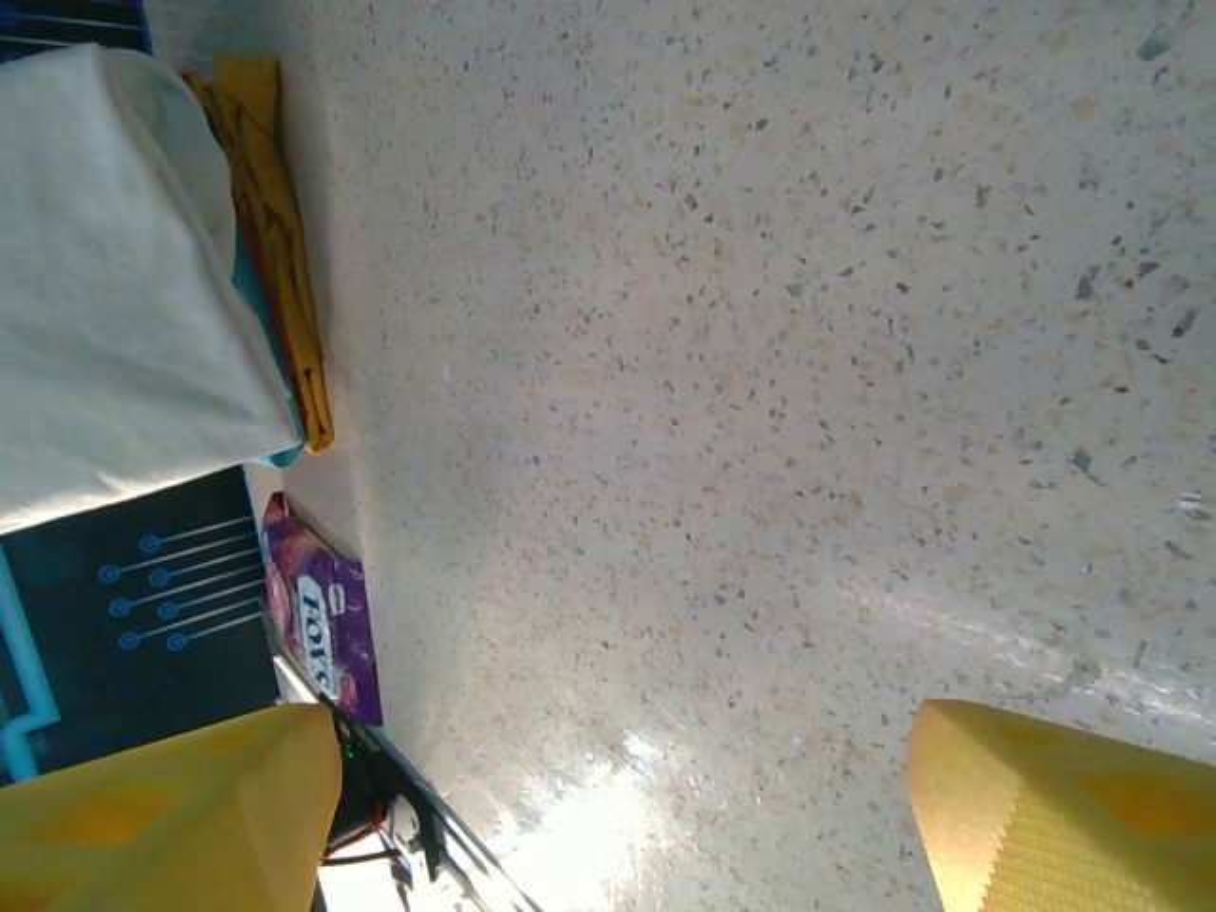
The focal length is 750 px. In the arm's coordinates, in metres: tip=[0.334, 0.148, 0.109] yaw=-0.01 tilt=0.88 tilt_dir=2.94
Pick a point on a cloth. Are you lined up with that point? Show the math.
Cloth: at (141, 384)
Where the gripper would land if lowered straight down: (986, 534)
Offset right in the picture ≈ -0.360 m
Offset up in the picture ≈ -0.009 m (as if seen from straight overhead; perspective puts the point's pixel above the landing spot)
Picture right, in the arm's axes = (cos(yaw), sin(yaw)) = (cos(-0.01), sin(-0.01)) = (1.000, -0.010)
Picture up, in the arm's axes = (-sin(yaw), cos(yaw)) = (0.010, 1.000)
Move = offset right * picture right + offset up * picture up = -0.360 * (1.000, -0.010) + (-0.009) * (0.010, 1.000) = (-0.360, -0.005) m
New position = tip + move = (0.334, 0.148) + (-0.360, -0.005) = (-0.026, 0.143) m
Distance to move = sqrt((-0.360)^2 + (-0.005)^2) = 0.360 m
Lined up (within 0.02 m)? 0.360 >= 0.02, so no
